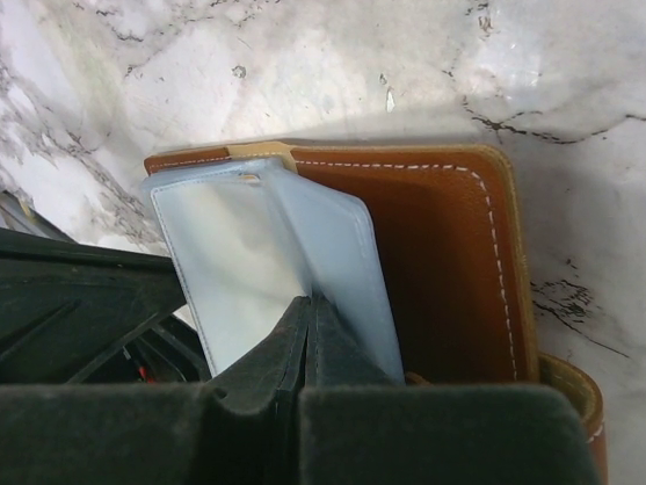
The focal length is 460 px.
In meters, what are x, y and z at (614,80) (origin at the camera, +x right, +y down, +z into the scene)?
(0.045, -0.025, 0.069)

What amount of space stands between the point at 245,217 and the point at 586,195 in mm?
95

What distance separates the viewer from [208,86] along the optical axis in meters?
0.14

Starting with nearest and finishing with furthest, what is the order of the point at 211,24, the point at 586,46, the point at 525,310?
the point at 586,46, the point at 525,310, the point at 211,24

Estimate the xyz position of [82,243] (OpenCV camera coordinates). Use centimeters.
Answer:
(-18.1, 0.1, 34.4)

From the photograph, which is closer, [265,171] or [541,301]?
[541,301]

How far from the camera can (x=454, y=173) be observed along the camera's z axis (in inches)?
3.44

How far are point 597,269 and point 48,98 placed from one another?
0.890ft

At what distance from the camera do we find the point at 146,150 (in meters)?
0.19

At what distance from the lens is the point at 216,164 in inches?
5.74

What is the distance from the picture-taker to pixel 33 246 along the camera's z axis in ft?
0.50

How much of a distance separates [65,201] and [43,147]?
0.04 m

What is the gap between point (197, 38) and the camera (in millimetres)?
134

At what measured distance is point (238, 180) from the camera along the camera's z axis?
138 mm

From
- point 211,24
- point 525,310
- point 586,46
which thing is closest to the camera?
point 586,46

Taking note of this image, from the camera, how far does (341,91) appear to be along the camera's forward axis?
107mm

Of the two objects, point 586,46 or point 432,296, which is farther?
point 432,296

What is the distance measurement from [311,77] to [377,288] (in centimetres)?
5.3

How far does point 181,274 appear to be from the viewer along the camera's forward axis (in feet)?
0.54

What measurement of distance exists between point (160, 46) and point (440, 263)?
0.381ft

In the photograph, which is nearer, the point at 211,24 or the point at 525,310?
the point at 525,310

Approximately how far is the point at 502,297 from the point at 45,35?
0.748 feet

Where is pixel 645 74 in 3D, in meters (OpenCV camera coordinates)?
(0.048, -0.025, 0.066)
